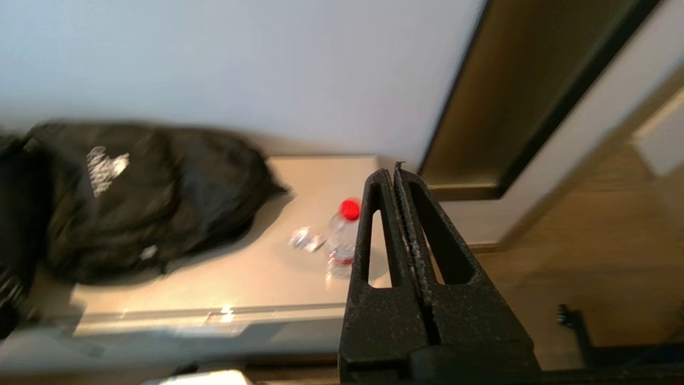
How far away does pixel [410, 19] sit from the point where this was shot? Answer: about 0.571 meters
Which has more distance from the camera: the bottle at pixel [342, 238] or pixel [466, 177]? Answer: pixel [466, 177]
How far is pixel [279, 82] from me, looking through this camera? Answer: about 0.666 meters
